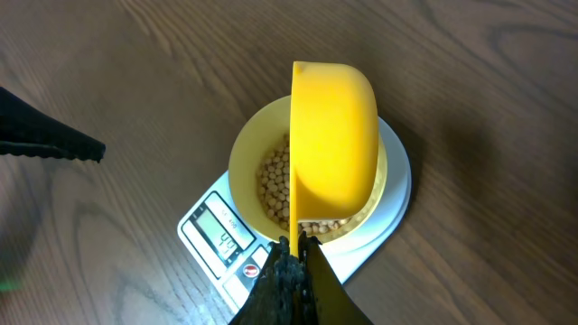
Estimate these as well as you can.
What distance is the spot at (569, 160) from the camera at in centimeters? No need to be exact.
about 25 cm
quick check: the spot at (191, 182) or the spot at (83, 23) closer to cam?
the spot at (191, 182)
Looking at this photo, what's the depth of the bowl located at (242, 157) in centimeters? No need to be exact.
about 25 cm
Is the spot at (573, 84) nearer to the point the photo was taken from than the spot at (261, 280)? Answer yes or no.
no
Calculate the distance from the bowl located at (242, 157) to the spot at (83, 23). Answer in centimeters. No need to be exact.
about 42 cm
